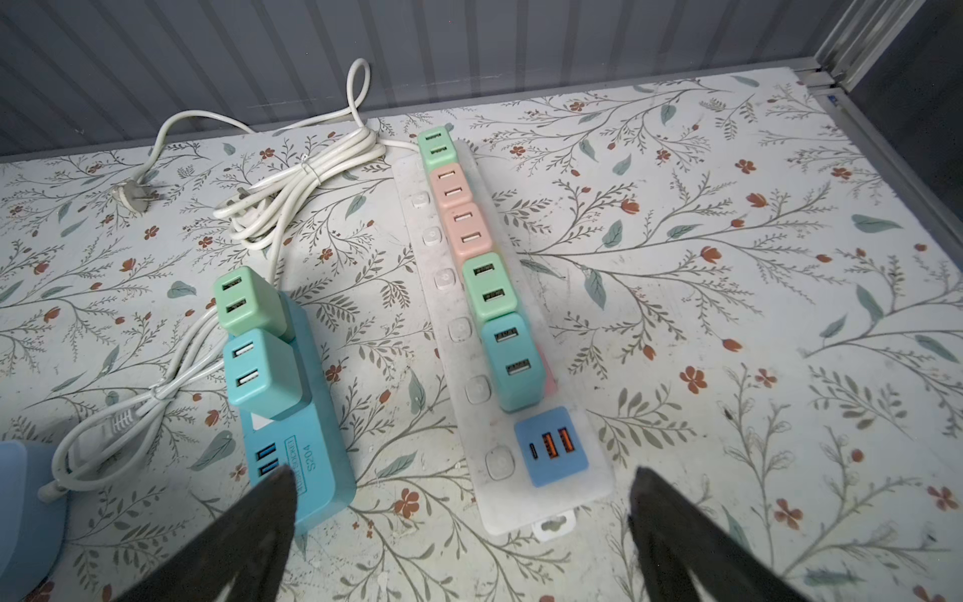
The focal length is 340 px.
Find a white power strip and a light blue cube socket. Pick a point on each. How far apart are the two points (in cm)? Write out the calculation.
White power strip: pixel (516, 504), depth ≈ 18.6 cm
Light blue cube socket: pixel (513, 356), depth ≈ 17.8 cm
Offset in the image plane ≈ 7.8 cm
Depth offset = 18.6 − 17.8 = 0.8 cm
Straight-line distance = √(offset in the image plane² + depth offset²) = √(7.8² + 0.8²) = 7.8 cm
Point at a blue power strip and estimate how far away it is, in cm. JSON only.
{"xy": [299, 442], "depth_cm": 21.5}
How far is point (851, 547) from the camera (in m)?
0.184
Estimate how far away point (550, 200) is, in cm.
32.5
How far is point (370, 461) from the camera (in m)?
0.234
